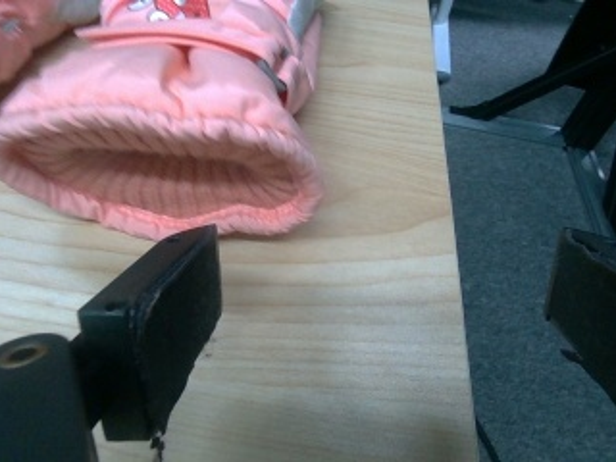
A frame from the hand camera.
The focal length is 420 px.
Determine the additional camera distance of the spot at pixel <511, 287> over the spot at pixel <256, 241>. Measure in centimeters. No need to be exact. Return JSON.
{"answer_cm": 72}
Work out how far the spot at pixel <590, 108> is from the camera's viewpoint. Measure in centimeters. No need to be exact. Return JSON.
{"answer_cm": 110}
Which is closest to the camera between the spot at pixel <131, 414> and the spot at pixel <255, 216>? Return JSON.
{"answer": "spot at pixel <131, 414>"}
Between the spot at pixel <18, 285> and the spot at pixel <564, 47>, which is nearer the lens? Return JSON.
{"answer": "spot at pixel <18, 285>"}
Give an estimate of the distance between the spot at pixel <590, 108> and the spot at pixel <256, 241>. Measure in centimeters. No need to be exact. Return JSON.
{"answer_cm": 129}
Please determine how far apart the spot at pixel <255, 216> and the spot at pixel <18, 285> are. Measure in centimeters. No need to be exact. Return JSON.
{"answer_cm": 8}
